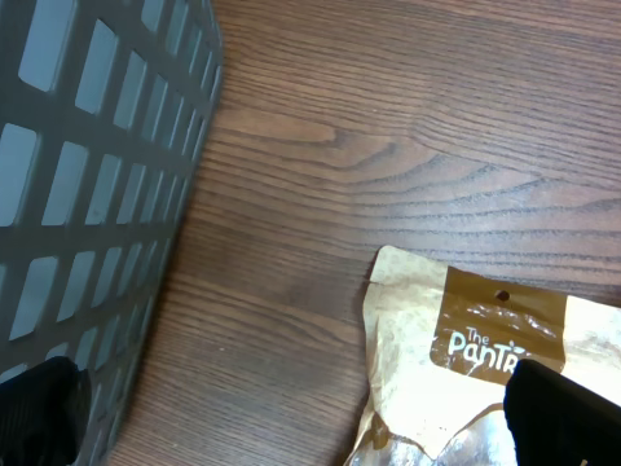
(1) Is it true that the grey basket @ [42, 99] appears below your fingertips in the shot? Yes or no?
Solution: No.
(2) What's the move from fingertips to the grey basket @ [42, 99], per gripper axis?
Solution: Move 6.4 centimetres to the left, 5.6 centimetres up and 4.5 centimetres forward.
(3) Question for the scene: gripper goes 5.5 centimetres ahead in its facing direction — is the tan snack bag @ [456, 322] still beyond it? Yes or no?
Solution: Yes.
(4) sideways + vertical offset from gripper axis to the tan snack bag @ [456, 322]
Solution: To center the tan snack bag @ [456, 322] on the tool axis, the gripper moves 9.9 centimetres to the right and 7.9 centimetres down.
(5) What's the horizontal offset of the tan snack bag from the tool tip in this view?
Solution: Looks like 9.9 centimetres to the right.
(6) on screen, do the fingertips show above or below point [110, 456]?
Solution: The fingertips appear above point [110, 456] in the image.
